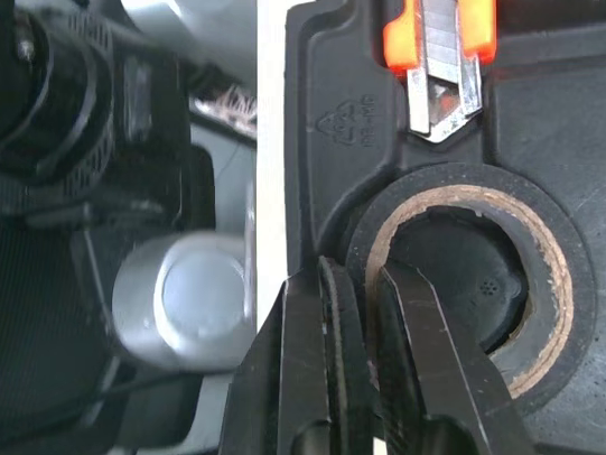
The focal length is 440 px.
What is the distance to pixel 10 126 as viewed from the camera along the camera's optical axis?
20.3 cm

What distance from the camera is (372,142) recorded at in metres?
0.11

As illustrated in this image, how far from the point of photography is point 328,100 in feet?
0.37

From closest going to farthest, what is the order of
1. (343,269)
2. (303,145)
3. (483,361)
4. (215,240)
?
(483,361)
(343,269)
(303,145)
(215,240)

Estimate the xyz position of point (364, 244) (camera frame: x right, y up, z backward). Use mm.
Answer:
(13, -4, -93)

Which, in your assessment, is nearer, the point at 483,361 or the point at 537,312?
the point at 483,361

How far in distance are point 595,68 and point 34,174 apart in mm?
251

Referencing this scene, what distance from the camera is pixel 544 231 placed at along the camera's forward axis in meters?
0.09

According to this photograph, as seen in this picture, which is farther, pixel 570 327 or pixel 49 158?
pixel 49 158

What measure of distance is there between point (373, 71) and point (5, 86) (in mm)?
169

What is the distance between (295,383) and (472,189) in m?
0.06

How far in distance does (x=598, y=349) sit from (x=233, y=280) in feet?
0.70

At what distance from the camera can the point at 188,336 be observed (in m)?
0.26

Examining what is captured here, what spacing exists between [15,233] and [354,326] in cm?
28.2

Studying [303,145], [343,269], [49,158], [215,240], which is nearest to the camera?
[343,269]

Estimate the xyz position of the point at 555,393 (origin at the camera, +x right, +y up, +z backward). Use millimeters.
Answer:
(50, -33, -85)

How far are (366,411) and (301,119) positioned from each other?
0.07 m

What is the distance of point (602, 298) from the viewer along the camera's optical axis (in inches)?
3.36

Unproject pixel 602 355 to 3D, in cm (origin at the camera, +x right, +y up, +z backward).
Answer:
(5.9, -2.5, -8.4)

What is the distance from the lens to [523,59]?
110 millimetres

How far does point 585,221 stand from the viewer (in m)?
0.09

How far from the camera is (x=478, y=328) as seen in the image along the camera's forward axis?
3.69 inches

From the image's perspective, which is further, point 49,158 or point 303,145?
point 49,158
